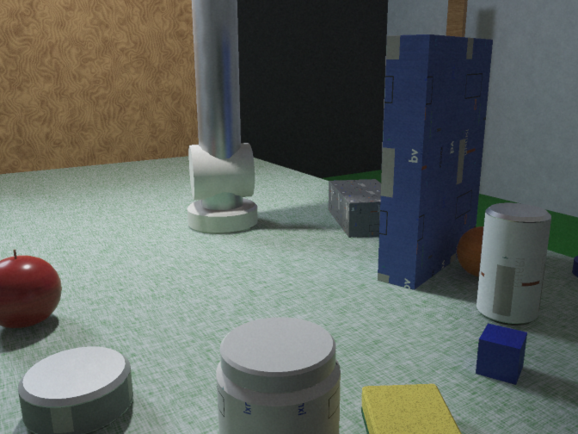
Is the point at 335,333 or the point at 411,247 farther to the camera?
the point at 411,247

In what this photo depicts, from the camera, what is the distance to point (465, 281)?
0.70m

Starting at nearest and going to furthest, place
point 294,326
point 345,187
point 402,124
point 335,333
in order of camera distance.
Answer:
point 294,326, point 335,333, point 402,124, point 345,187

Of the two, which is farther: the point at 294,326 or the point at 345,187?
the point at 345,187

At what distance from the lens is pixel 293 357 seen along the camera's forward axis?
0.34m

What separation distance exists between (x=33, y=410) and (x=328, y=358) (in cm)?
23.4

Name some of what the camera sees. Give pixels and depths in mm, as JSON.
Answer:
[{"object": "can", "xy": [76, 391], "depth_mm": 418}, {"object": "box", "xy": [356, 206], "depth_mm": 869}]

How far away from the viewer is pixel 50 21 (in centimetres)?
137.4

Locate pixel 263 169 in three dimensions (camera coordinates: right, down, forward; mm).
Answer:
(-67, -126, 1441)

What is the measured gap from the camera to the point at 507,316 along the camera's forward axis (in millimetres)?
581

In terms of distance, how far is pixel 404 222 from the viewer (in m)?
0.67

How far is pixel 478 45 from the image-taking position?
2.342 ft

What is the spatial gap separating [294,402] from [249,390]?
29mm

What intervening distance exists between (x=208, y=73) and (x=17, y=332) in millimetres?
466

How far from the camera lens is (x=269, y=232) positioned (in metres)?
0.92

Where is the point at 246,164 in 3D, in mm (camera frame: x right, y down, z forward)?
(-70, -86, 899)

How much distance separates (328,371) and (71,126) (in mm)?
1307

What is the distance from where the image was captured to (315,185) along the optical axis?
1.25 meters
